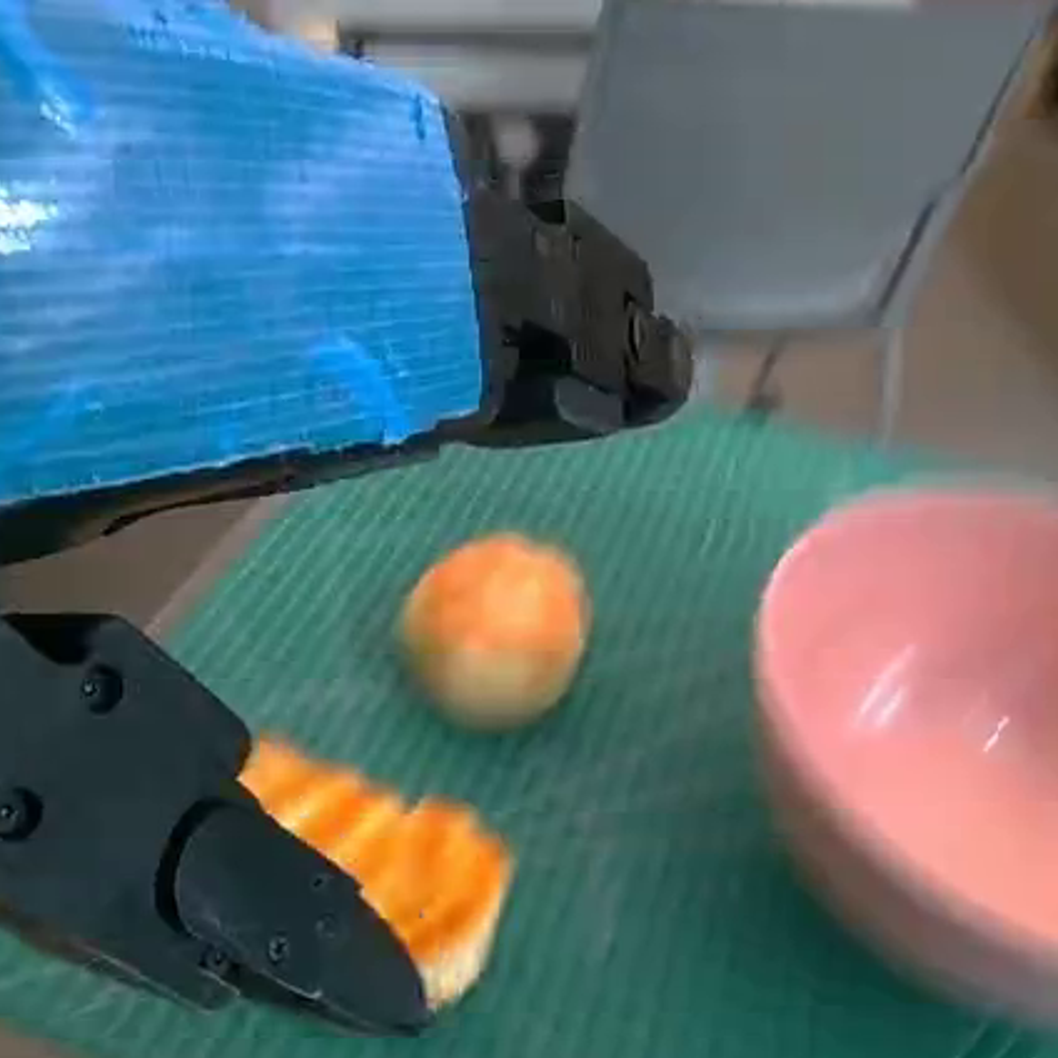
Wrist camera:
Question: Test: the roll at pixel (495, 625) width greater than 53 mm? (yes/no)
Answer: yes

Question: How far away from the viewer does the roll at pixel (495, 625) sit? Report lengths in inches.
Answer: 14.7 in

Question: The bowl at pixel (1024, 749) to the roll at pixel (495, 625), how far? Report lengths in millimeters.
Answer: 216 mm

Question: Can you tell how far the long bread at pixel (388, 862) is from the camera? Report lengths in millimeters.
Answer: 303 mm

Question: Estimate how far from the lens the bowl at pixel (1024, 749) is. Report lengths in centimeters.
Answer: 38.6 cm

